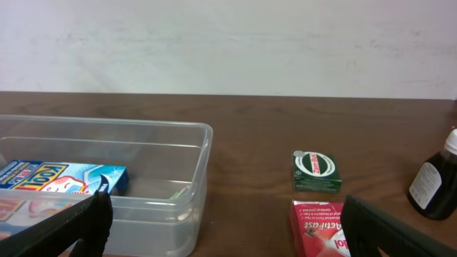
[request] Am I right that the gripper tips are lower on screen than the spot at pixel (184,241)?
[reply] No.
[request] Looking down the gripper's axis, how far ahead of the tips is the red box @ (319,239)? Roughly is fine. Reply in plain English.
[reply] Approximately 9 centimetres.
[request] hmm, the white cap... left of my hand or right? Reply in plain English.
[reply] Right!
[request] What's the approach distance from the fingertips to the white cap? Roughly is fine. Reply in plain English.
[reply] 15 centimetres in the pointing direction.
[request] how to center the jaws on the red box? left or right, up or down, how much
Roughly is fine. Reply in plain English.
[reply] Move 9 centimetres to the right and 12 centimetres down.
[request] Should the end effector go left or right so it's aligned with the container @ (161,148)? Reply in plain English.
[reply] Pretty sure it's left.
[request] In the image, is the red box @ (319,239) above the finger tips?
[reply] No.
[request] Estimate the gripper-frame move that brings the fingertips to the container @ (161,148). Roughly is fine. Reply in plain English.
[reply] Measured from the fingertips in the end effector's frame, the container @ (161,148) lies 9 centimetres to the left, 8 centimetres down and 20 centimetres forward.
